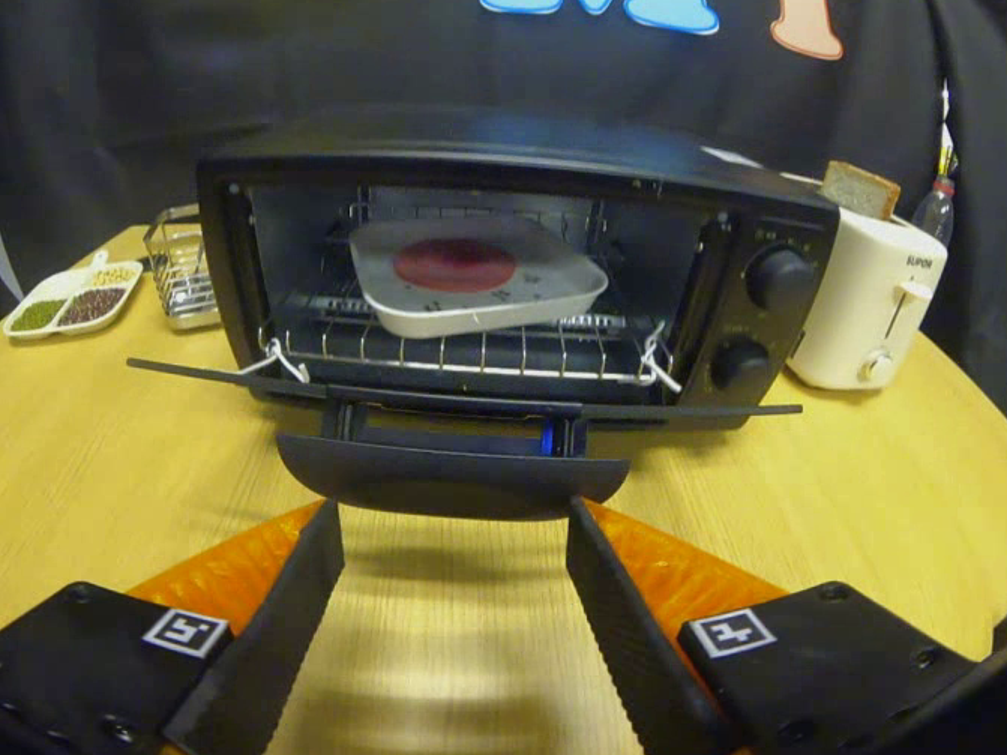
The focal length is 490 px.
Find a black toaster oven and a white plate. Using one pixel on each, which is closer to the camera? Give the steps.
Black toaster oven: at (550, 165), depth: about 16.7 cm
White plate: at (550, 285), depth: about 27.8 cm
Depths: 16.7 < 27.8
Closer to the camera: black toaster oven
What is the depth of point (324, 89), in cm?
62.7
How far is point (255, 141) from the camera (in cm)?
19.8
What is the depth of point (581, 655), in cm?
16.3
